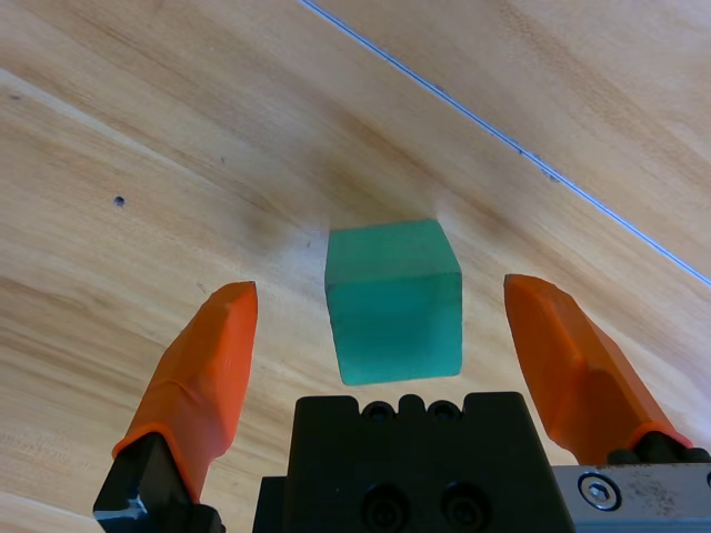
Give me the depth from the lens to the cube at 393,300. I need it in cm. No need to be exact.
13 centimeters
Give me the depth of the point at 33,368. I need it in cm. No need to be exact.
19 centimeters
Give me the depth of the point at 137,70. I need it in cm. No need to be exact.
14 centimeters
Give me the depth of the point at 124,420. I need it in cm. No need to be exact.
21 centimeters
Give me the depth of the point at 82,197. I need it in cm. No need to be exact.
16 centimeters
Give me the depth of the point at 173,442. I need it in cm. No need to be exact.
8 centimeters
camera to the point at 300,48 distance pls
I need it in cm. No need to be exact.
13 centimeters
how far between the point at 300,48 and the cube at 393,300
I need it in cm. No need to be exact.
8 centimeters
